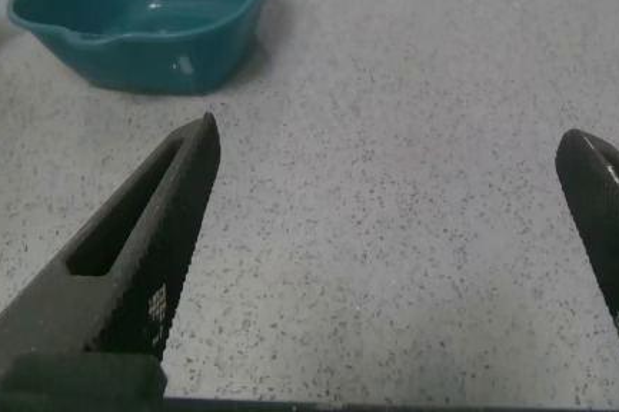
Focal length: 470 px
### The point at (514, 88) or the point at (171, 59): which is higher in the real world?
the point at (171, 59)

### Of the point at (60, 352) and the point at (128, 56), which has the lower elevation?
the point at (128, 56)

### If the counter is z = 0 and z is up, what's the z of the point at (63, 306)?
approximately 0.19m

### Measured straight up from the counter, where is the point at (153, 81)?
approximately 0.02m

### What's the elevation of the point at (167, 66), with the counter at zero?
approximately 0.04m

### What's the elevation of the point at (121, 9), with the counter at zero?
approximately 0.02m

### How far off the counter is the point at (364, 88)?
approximately 0.00m

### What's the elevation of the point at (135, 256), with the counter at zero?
approximately 0.19m

